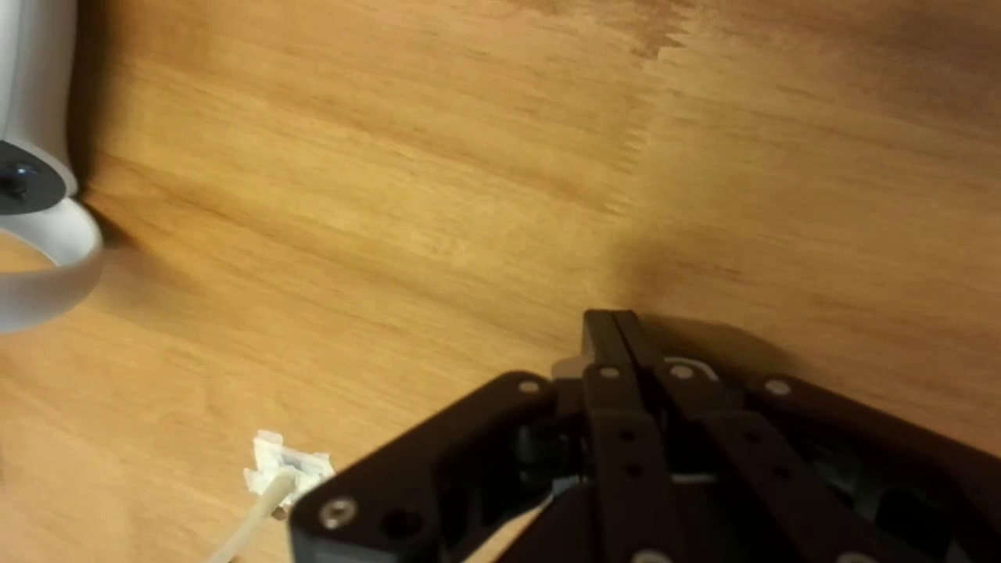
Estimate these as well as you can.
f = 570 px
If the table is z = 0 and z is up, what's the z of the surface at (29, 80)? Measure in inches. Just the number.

0.9

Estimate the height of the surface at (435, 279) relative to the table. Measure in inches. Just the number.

0.0

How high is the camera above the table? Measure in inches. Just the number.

6.9

